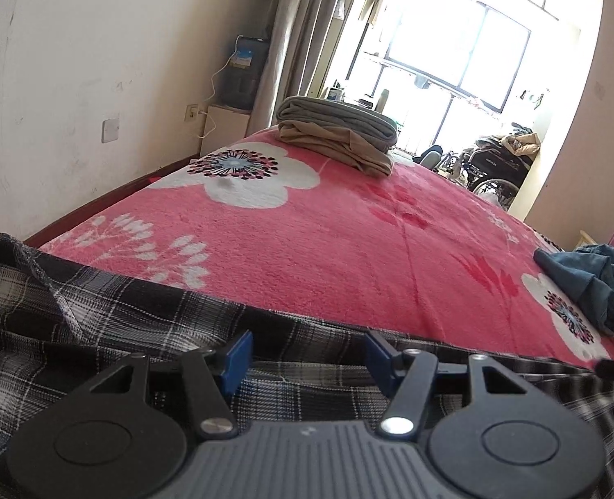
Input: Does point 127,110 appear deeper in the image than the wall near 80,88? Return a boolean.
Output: True
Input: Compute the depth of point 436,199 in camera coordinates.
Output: ~56.7 cm
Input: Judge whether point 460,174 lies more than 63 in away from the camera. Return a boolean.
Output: True
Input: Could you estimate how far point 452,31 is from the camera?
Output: ~230.2 cm
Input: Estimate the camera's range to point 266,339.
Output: ~15.8 cm
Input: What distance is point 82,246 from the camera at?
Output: ~19.9 cm
